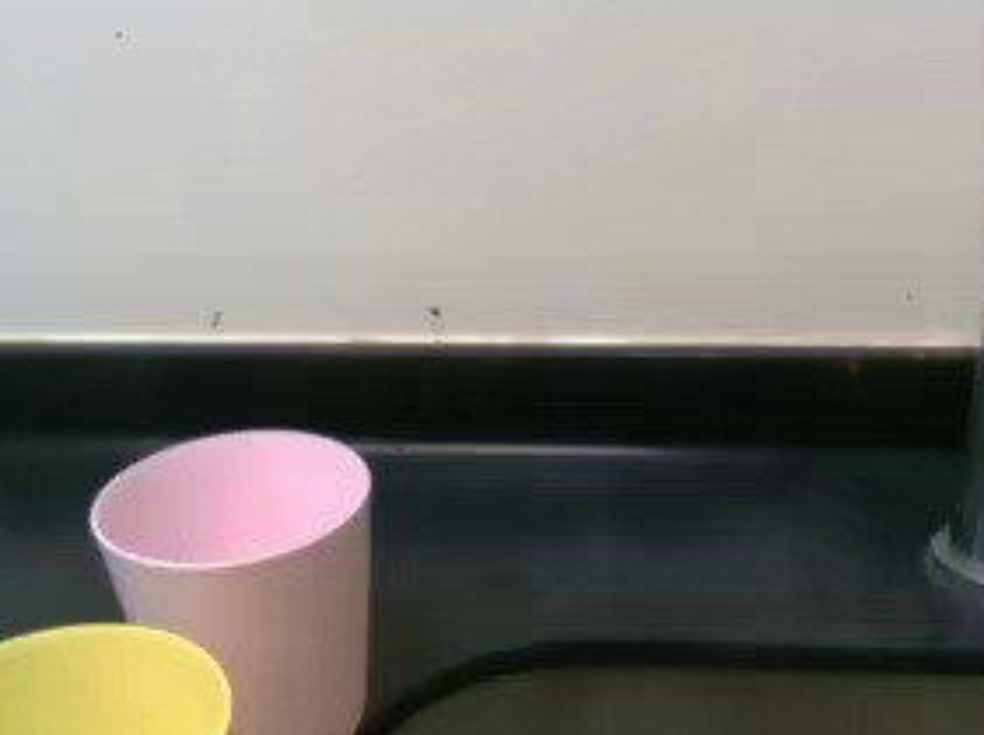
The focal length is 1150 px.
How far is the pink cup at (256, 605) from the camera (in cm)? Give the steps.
Physical size ≈ 6.7 cm
Opposite edges: (120, 605), (369, 605)
Size in the image = 369 − 120 = 249 px
Distance from the camera = focal length × physical size / size in the image = 1150 × 6.7 / 249 = 30.9 cm
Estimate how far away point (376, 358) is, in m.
0.502
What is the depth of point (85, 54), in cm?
47.3
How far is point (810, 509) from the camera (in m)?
0.459
